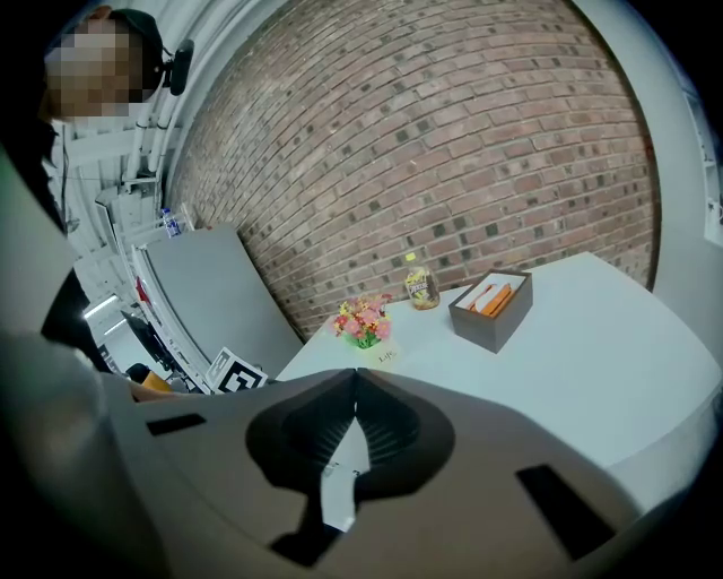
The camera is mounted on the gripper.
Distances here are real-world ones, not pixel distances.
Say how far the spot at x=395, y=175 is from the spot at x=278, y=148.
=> 22 in
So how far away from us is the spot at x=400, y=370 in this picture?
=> 16 in
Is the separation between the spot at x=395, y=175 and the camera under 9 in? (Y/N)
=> N
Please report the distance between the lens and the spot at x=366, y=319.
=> 15 in
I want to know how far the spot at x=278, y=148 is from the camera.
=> 24 in
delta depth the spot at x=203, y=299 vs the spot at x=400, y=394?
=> 23 in
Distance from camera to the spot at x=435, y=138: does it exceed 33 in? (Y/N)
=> N
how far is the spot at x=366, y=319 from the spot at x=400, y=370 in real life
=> 7 in
